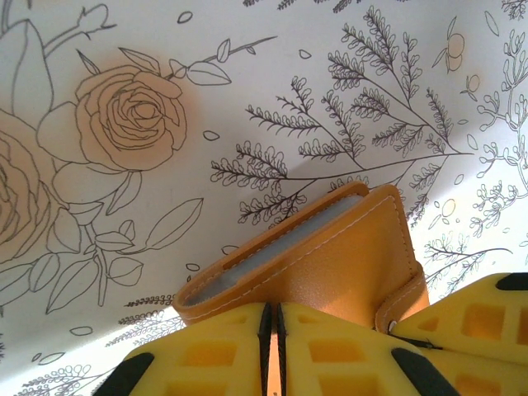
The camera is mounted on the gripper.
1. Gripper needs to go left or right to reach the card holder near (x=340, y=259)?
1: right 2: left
1
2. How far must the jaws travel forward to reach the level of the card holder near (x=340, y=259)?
9 mm
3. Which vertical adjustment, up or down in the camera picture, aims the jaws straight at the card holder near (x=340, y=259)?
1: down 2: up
2
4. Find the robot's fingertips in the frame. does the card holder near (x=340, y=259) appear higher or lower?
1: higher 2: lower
1
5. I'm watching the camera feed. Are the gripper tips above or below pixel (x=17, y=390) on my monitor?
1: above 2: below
1
